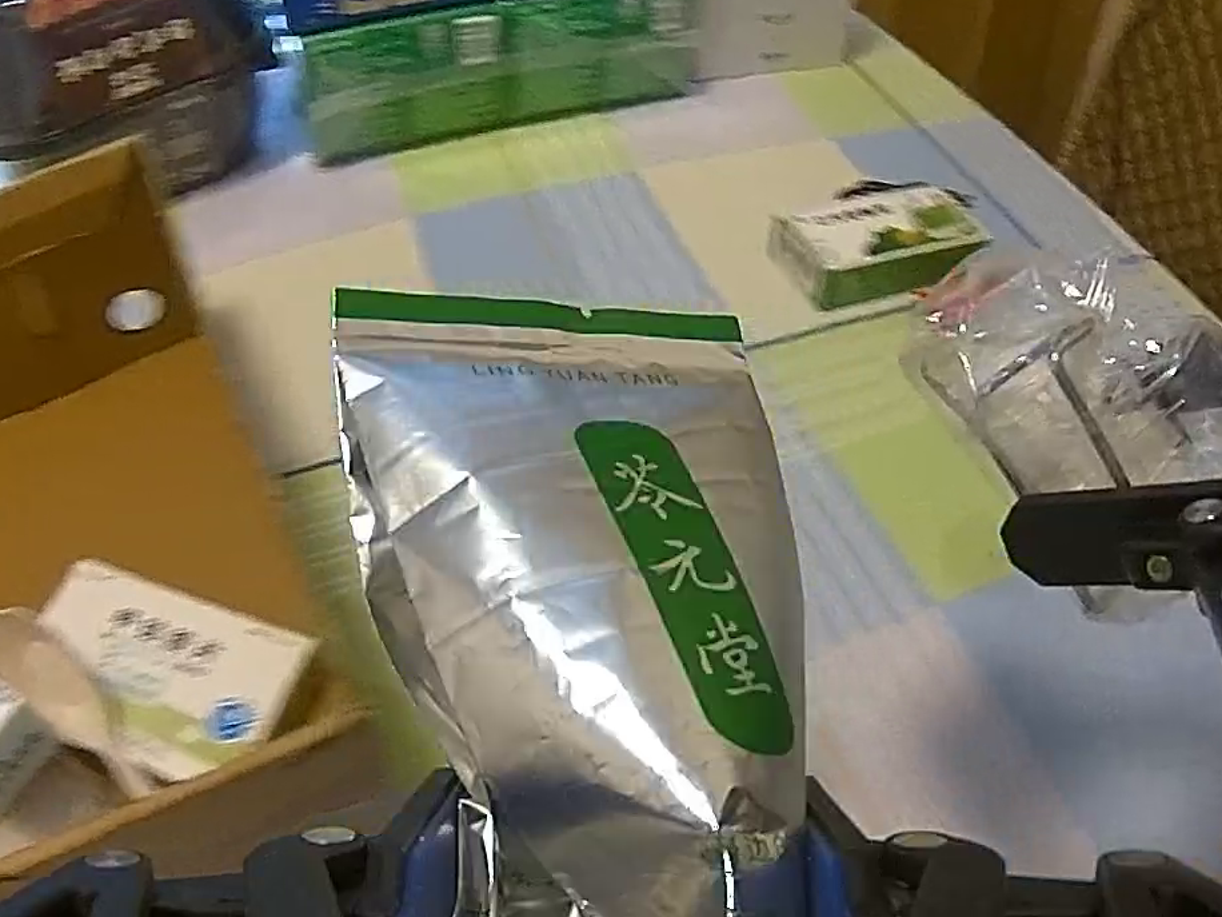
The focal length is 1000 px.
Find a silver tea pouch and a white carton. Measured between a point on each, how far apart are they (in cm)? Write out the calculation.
Silver tea pouch: at (570, 513), depth ~ 13.9 cm
White carton: at (199, 674), depth ~ 34.5 cm
Difference in the image plane ~ 16.0 cm
Depth difference = 34.5 - 13.9 = 20.6 cm
Straight-line distance = sqrt(difference in the image plane**2 + depth difference**2) = sqrt(16.0**2 + 20.6**2) = 26.1 cm
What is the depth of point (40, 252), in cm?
39.9
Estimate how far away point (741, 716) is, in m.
0.13
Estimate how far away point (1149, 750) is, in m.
0.37
